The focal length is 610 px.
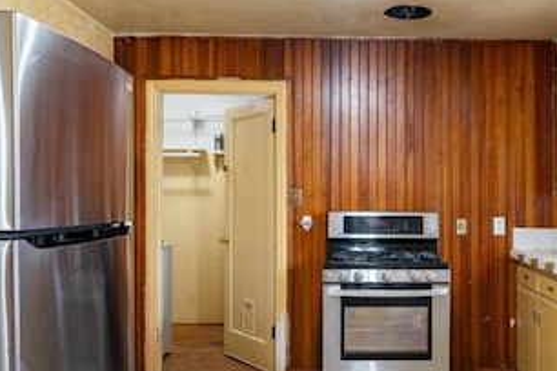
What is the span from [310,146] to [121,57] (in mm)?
1448

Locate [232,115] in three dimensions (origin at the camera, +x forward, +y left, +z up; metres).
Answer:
(4.98, 0.33, 0.54)

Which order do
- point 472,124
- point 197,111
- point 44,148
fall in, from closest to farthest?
point 44,148 < point 472,124 < point 197,111

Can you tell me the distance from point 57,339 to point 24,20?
31.8 inches

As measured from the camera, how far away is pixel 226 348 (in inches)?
199

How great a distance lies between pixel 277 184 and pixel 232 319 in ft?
4.22

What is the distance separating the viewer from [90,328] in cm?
191

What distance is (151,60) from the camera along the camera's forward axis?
180 inches

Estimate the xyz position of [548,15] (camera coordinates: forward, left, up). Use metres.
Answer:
(3.68, -1.68, 1.06)

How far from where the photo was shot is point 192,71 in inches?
178

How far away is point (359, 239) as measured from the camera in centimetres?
421

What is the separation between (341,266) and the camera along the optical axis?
12.1 ft

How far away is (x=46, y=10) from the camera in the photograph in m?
3.68

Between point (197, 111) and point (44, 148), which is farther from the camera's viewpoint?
point (197, 111)

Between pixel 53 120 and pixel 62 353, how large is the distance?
2.05 ft

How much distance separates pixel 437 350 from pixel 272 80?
7.11ft

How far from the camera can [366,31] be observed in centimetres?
419

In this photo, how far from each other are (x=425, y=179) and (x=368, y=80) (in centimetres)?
79

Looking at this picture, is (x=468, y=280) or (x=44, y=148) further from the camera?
(x=468, y=280)

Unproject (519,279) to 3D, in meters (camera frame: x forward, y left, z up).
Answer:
(3.99, -1.67, -0.64)

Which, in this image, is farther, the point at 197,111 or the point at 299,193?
the point at 197,111

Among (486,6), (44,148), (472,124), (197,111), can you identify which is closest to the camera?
(44,148)

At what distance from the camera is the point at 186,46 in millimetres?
4531
